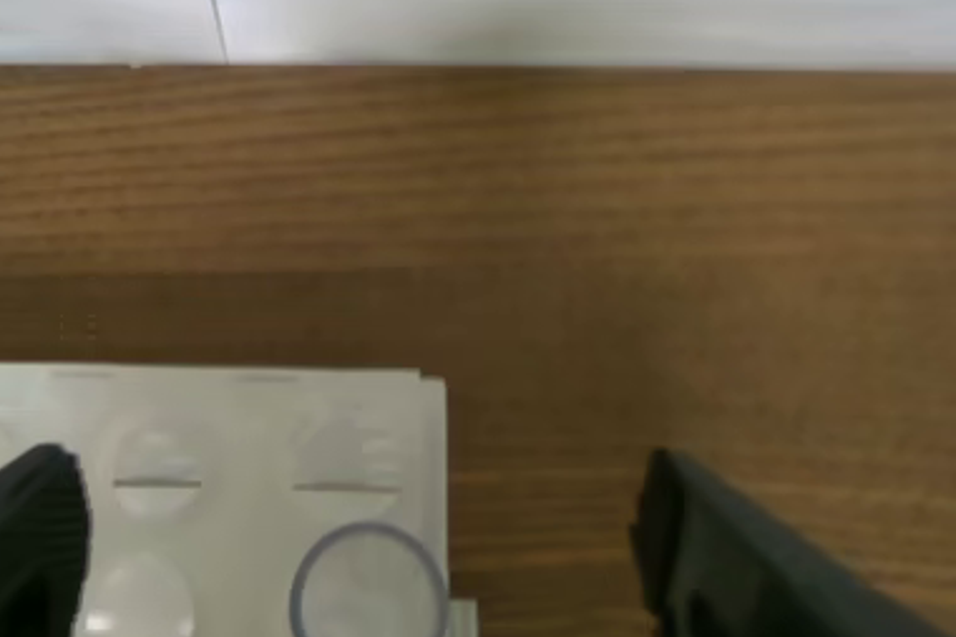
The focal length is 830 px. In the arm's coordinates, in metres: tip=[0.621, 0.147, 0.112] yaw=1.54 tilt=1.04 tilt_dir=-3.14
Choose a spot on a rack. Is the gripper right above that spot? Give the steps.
Rack: pixel (237, 537)
Going straight down, the gripper lands at: (371, 552)
Offset right in the picture ≈ -0.021 m
Offset up in the picture ≈ 0.001 m
Picture right, in the arm's axes = (cos(yaw), sin(yaw)) = (cos(1.54), sin(1.54)) = (0.031, 1.000)
Picture up, in the arm's axes = (-sin(yaw), cos(yaw)) = (-1.000, 0.031)
Move = offset right × picture right + offset up × picture up = -0.021 × (0.031, 1.000) + 0.001 × (-1.000, 0.031) = (-0.002, -0.021) m
Goal = tip + move = (0.621, 0.147) + (-0.002, -0.021) = (0.619, 0.126) m
Length of the move = √((-0.002)² + (-0.021)²) = 0.021 m
Lined up (within 0.02 m)? 0.021 ≥ 0.02, so no
